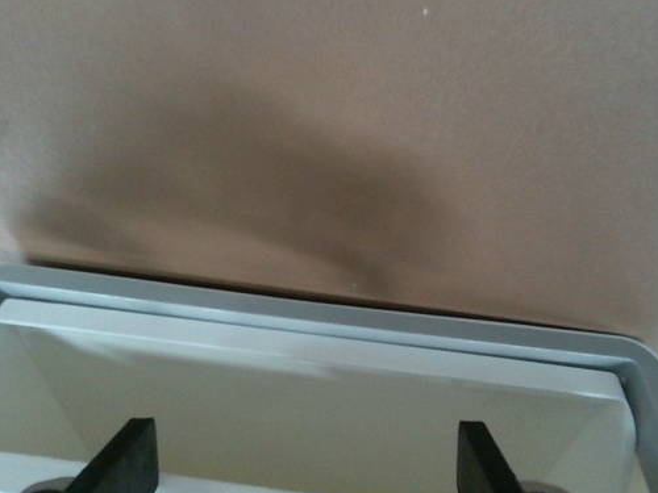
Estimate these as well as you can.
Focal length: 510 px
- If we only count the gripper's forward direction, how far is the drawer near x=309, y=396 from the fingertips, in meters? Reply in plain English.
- In the pointing direction, the distance still to close between the jaws and the drawer near x=309, y=396 is 0.049 meters.
